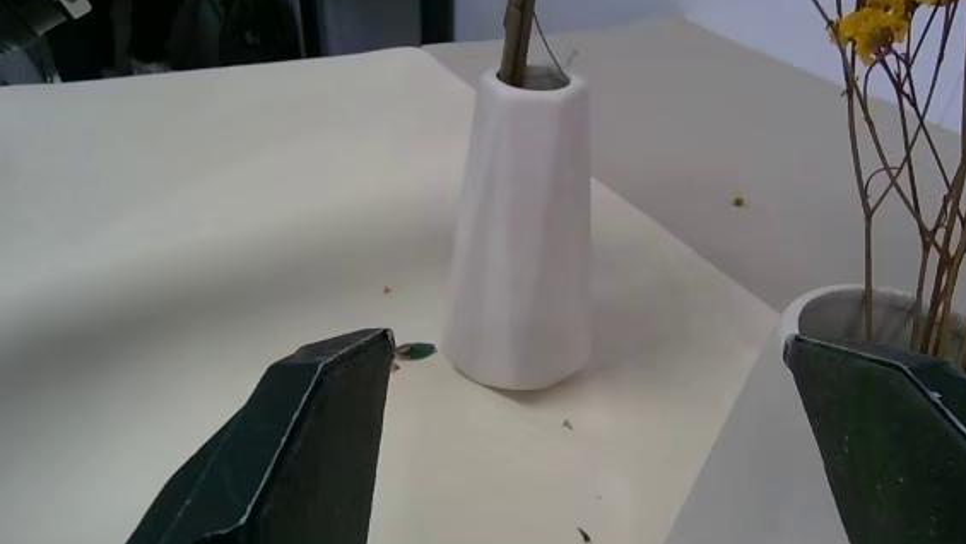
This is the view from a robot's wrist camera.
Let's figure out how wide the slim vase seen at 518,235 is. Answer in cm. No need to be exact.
Around 6 cm across.

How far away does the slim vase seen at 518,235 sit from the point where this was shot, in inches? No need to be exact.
12 in, roughly.

